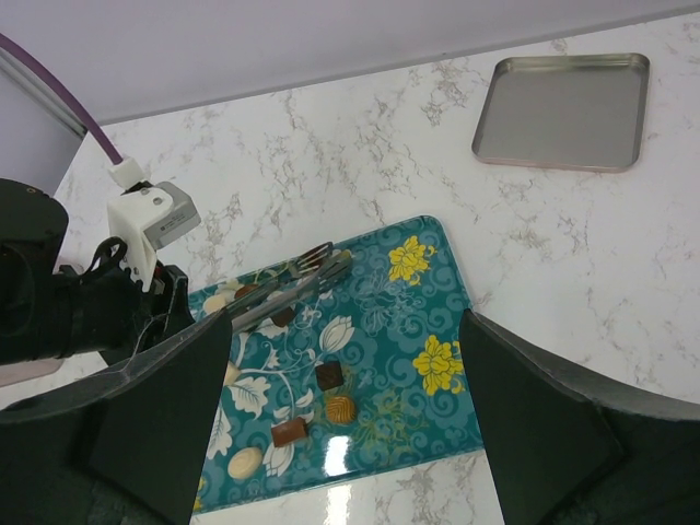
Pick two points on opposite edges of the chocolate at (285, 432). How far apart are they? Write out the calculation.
Real size ≈ 3.7 cm
Edge pixels: (273, 438), (305, 425)
Apparent size = √((305 − 273)² + (438 − 425)²) = 35 px
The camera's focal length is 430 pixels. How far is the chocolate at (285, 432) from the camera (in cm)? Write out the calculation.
Depth = focal length × real size / apparent size = 430 × 3.7 / 35 = 45.5 cm
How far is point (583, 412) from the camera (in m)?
0.07
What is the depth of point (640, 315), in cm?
40.4
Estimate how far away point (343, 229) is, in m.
0.56
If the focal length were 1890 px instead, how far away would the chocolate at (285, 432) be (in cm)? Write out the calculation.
Depth = focal length × real size / apparent size = 1890 × 3.7 / 35 = 199.8 cm
